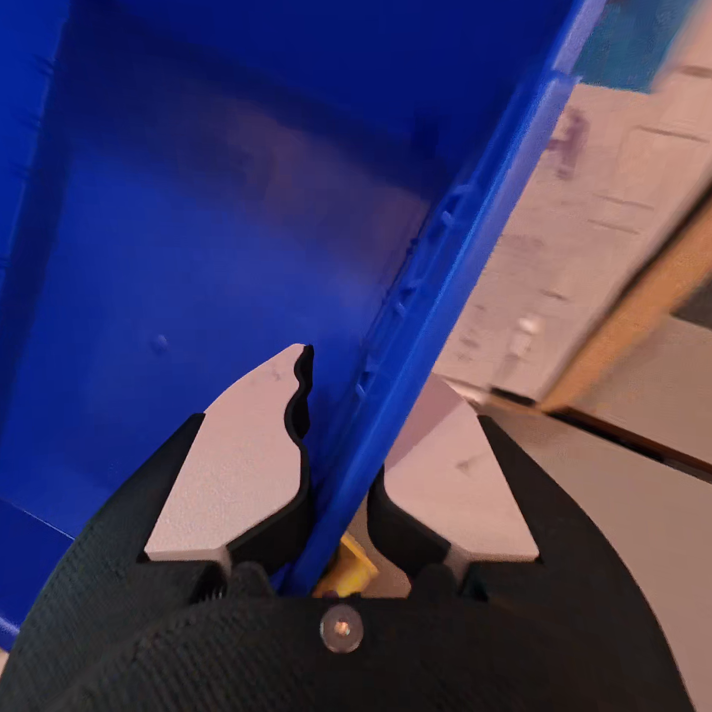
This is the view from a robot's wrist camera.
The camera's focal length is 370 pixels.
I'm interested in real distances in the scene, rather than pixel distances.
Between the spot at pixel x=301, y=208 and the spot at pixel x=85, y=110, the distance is 115 mm.
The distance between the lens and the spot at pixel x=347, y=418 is 113 mm.
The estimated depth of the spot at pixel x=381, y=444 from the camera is 77 mm.
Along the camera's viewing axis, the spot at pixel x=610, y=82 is 191 mm out.
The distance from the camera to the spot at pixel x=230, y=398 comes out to 98 mm.
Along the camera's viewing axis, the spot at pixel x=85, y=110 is 176 mm out.
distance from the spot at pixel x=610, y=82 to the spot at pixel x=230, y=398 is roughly 234 mm
